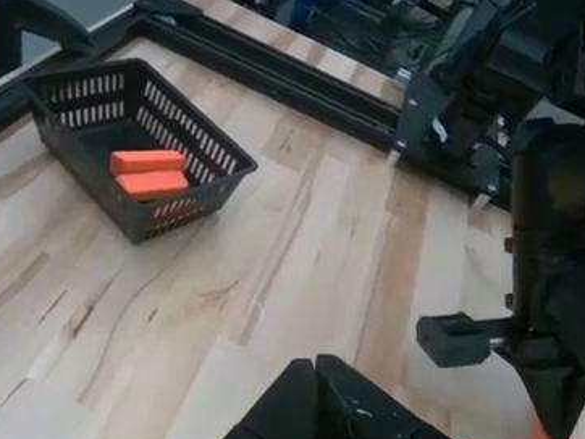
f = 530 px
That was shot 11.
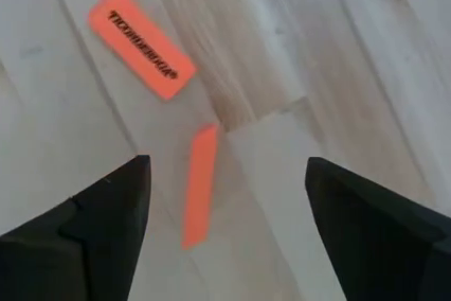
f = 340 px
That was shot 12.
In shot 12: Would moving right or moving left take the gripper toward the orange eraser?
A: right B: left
B
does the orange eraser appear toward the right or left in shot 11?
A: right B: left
B
